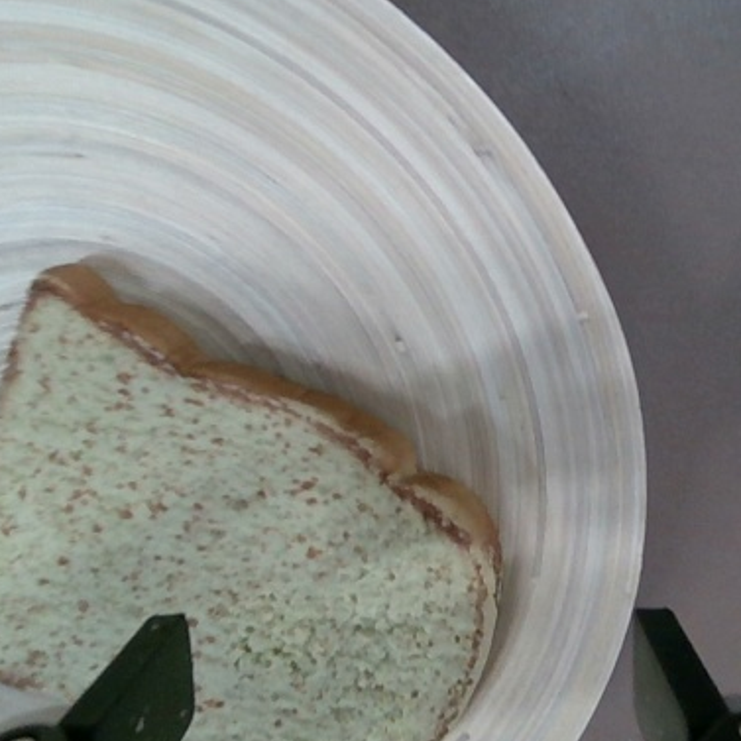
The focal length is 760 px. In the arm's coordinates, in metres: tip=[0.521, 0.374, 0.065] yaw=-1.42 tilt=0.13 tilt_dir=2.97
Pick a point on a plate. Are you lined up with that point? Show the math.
Plate: at (421, 132)
Spot straight below the gripper: (421, 570)
Offset right in the picture ≈ 0.003 m
Offset up in the picture ≈ 0.104 m
Picture right, in the arm's axes = (cos(yaw), sin(yaw)) = (cos(-1.42), sin(-1.42)) = (0.150, -0.989)
Picture up, in the arm's axes = (-sin(yaw), cos(yaw)) = (0.989, 0.150)
Move = offset right × picture right + offset up × picture up = 0.003 × (0.150, -0.989) + 0.104 × (0.989, 0.150) = (0.103, 0.013) m
Target = tip + move = (0.521, 0.374) + (0.103, 0.013) = (0.624, 0.387) m
Distance to move = √(0.103² + 0.013²) = 0.104 m
Lined up (within 0.02 m)? 0.104 ≥ 0.02, so no
